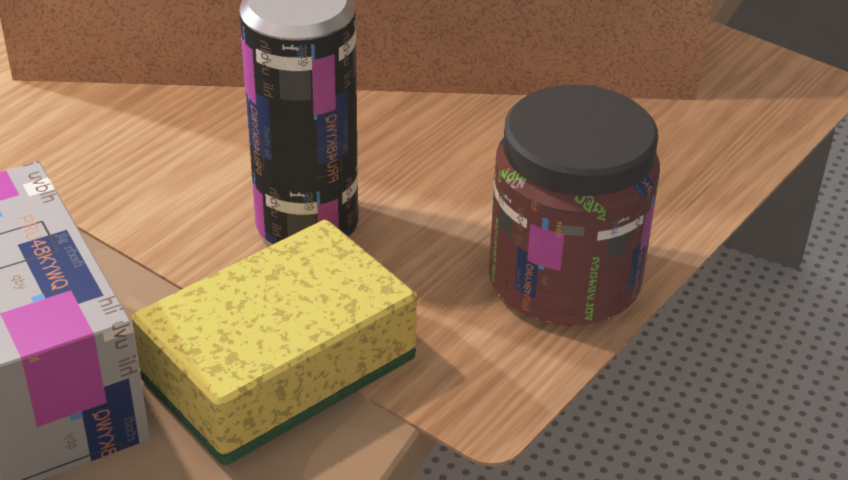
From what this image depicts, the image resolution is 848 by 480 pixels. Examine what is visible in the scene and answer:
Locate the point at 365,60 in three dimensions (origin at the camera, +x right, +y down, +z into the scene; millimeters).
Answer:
(-34, -103, 822)

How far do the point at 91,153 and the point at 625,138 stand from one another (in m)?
0.308

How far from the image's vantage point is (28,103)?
0.819 m

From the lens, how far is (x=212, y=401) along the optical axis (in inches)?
23.28

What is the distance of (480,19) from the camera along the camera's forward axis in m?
0.803

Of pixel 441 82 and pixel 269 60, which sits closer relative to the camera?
pixel 269 60

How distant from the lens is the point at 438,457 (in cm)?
150.2

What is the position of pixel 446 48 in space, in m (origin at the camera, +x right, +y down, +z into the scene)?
(0.013, -0.109, 0.816)

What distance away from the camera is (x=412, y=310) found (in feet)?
2.116

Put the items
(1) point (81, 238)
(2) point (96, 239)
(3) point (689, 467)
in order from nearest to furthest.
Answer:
(1) point (81, 238) → (2) point (96, 239) → (3) point (689, 467)

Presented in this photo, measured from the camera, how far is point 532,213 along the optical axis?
64.4 centimetres

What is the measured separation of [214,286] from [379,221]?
0.418ft

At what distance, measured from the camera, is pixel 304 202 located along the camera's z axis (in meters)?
0.696

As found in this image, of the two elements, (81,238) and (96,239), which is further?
(96,239)

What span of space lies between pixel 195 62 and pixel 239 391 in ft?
0.951

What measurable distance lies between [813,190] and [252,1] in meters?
1.146

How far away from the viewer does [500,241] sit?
674 mm
